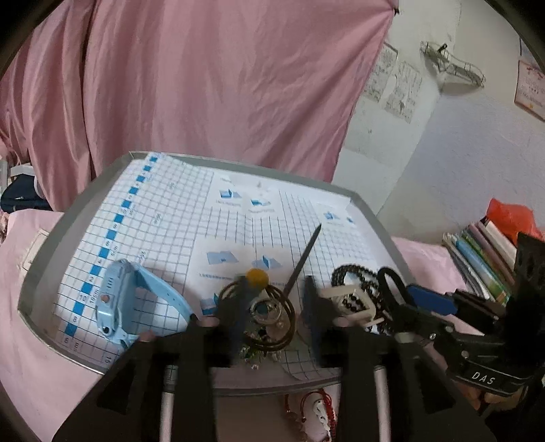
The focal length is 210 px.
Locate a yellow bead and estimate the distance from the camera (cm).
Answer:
[257, 277], 14.8 cm

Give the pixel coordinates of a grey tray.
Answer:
[68, 221]

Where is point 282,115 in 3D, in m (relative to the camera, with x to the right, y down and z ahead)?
(0.026, -0.355, 0.583)

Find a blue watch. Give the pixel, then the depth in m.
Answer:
(116, 299), 0.085 m

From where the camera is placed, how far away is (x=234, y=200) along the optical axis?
24.9 centimetres

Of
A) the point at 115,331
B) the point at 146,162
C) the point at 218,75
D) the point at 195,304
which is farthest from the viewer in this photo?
the point at 218,75

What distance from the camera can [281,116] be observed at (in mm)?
586

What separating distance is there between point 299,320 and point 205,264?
90mm

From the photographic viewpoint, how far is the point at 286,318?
134 millimetres

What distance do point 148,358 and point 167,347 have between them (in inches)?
0.46

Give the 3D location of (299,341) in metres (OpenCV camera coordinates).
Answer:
(0.019, 0.083, 0.138)

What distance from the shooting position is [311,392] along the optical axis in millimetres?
113

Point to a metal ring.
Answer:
(269, 311)

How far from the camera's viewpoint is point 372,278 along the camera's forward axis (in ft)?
0.712

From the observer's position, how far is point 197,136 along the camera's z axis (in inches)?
23.70

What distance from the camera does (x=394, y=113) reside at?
2.327ft

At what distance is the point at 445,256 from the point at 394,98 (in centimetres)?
72.6

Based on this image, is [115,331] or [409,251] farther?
[409,251]

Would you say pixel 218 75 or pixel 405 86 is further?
pixel 405 86

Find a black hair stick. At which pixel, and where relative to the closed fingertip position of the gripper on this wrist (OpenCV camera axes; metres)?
(303, 258), offset (0.030, -0.005, 0.078)

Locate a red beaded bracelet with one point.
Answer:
(331, 412)

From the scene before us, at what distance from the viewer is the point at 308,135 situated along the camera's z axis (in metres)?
0.669

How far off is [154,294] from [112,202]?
115mm
